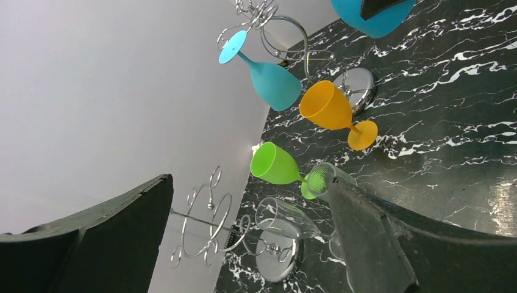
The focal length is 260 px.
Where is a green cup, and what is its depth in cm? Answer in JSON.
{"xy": [274, 167], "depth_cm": 54.8}
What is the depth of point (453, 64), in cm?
50.1
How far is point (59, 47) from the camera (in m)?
0.645
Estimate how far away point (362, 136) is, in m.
0.598
